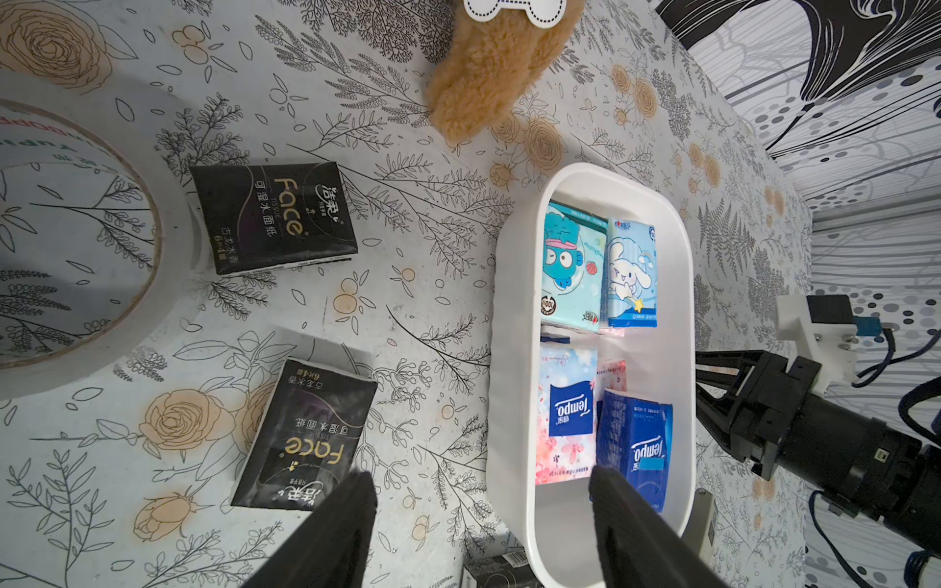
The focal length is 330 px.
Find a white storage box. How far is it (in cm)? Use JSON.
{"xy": [560, 533], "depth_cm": 21.6}
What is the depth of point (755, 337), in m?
0.474
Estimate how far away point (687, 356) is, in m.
0.265
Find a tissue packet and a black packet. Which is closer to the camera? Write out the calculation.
Tissue packet: at (629, 303), depth: about 23.0 cm
Black packet: at (305, 444), depth: about 16.0 cm
Depths: 16.0 < 23.0
Closer to the camera: black packet
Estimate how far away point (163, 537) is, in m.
0.150
